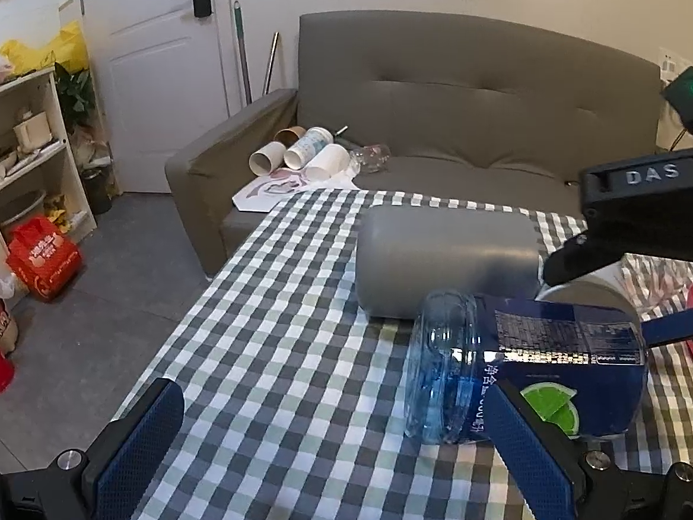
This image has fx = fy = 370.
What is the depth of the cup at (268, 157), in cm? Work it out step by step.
Actual span ≈ 11.1 cm
Edge pixels: (251, 170), (284, 146)
Span in pixels = √((284 - 251)² + (170 - 146)²) = 41 px
Distance from the camera = focal length · actual span / span in pixels = 370 · 11.1 / 41 = 100.2 cm
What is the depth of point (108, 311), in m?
1.026
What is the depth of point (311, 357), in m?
0.209
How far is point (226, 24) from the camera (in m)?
1.055
